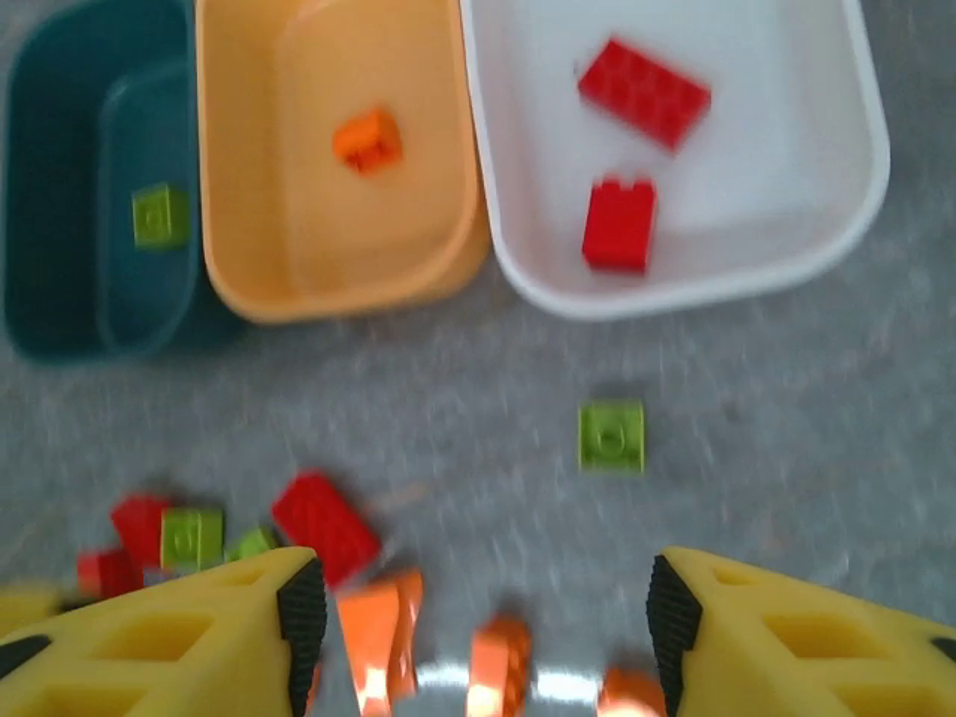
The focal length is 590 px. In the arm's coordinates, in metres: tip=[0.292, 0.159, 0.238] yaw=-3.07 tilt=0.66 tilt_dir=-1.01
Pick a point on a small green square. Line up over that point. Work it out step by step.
Small green square: at (613, 424)
Going straight down, the gripper lands at: (629, 471)
Offset right in the image ≈ -0.007 m
Offset up in the image ≈ 0.023 m
Image right, in the arm's axes = (cos(yaw), sin(yaw)) = (cos(-3.07), sin(-3.07)) = (-0.997, -0.072)
Image up, in the arm's axes = (-sin(yaw), cos(yaw)) = (0.072, -0.997)
Move = offset right × image right + offset up × image up = -0.007 × (-0.997, -0.072) + 0.023 × (0.072, -0.997) = (0.009, -0.022) m
Target = tip + move = (0.292, 0.159) + (0.009, -0.022) = (0.301, 0.137) m
Length of the move = √(0.009² + (-0.022)²) = 0.024 m
Already lined up (within 0.02 m)? 0.024 ≥ 0.02, so no
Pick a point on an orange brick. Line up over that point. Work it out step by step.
Orange brick: at (366, 142)
Going straight down, the gripper lands at: (629, 471)
Offset right in the image ≈ -0.141 m
Offset up in the image ≈ 0.185 m
Image right, in the arm's axes = (cos(yaw), sin(yaw)) = (cos(-3.07), sin(-3.07)) = (-0.997, -0.072)
Image up, in the arm's axes = (-sin(yaw), cos(yaw)) = (0.072, -0.997)
Move = offset right × image right + offset up × image up = -0.141 × (-0.997, -0.072) + 0.185 × (0.072, -0.997) = (0.154, -0.174) m
Target = tip + move = (0.292, 0.159) + (0.154, -0.174) = (0.446, -0.015) m
Length of the move = √(0.154² + (-0.174)²) = 0.232 m
Already lined up (within 0.02 m)? 0.232 ≥ 0.02, so no
